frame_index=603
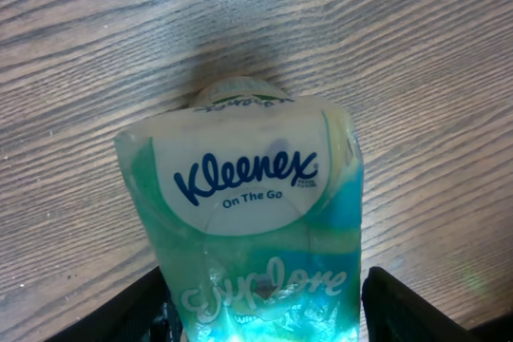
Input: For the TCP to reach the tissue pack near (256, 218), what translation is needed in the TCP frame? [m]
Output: 0.002 m left / 0.033 m up / 0.015 m back
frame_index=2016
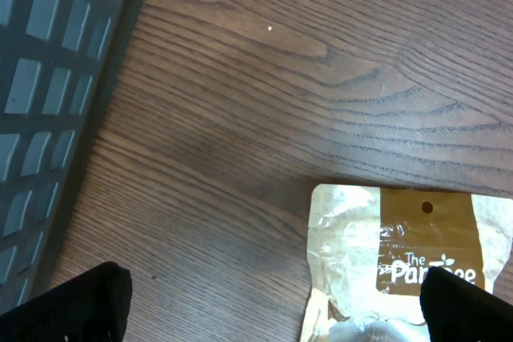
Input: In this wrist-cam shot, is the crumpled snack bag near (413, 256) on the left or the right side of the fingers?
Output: right
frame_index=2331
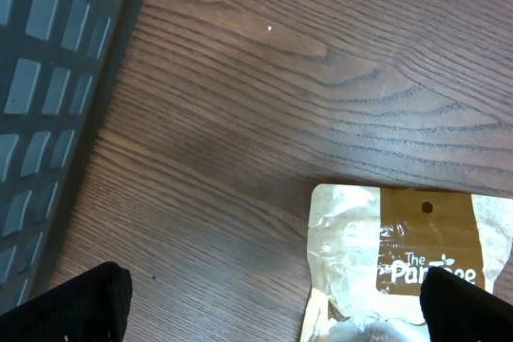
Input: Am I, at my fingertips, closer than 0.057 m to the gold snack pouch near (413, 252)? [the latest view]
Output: no
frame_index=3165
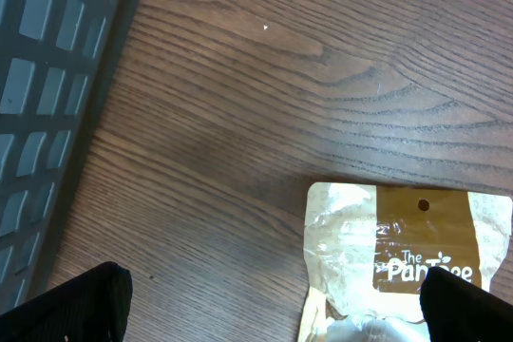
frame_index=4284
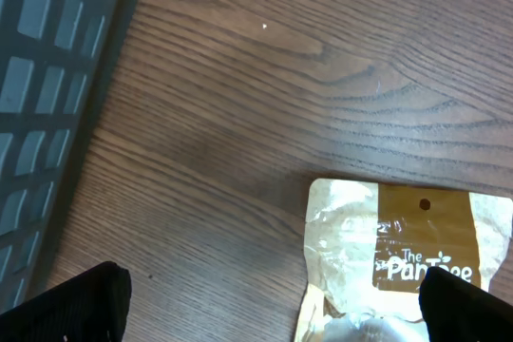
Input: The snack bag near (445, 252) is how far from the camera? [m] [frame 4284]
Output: roughly 0.192 m
